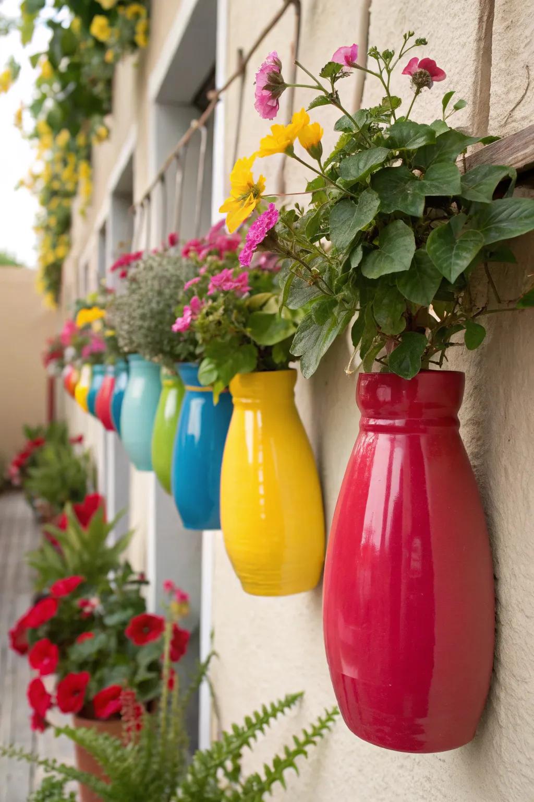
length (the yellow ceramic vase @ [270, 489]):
0.224 m
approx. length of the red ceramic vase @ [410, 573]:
0.285 m
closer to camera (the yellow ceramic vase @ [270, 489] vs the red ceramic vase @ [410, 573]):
the red ceramic vase
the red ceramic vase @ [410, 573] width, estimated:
0.126 m
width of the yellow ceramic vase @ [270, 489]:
0.099 m
